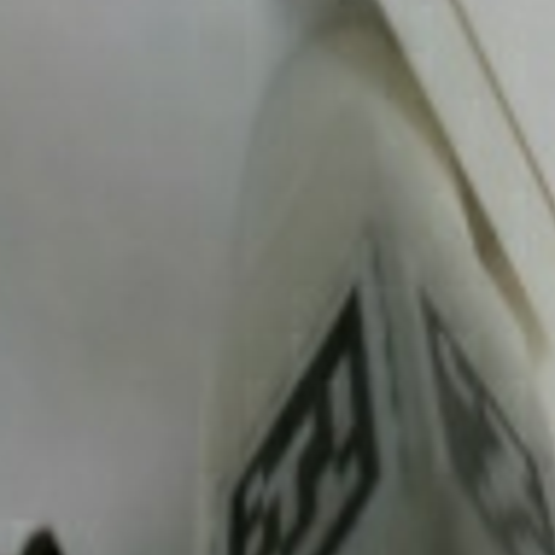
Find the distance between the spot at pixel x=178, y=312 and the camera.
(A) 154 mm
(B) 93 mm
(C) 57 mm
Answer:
A
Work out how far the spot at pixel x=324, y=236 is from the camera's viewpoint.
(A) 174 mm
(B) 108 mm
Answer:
B
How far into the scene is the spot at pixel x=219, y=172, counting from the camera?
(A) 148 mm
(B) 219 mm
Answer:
A
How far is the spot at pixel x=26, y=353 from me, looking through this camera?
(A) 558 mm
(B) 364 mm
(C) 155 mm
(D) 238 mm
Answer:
C
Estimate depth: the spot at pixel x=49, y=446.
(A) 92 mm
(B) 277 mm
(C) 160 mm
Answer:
C
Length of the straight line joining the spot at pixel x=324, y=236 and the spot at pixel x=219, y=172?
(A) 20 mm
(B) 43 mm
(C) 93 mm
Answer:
B
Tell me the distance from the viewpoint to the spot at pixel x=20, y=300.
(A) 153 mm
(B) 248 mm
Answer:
A
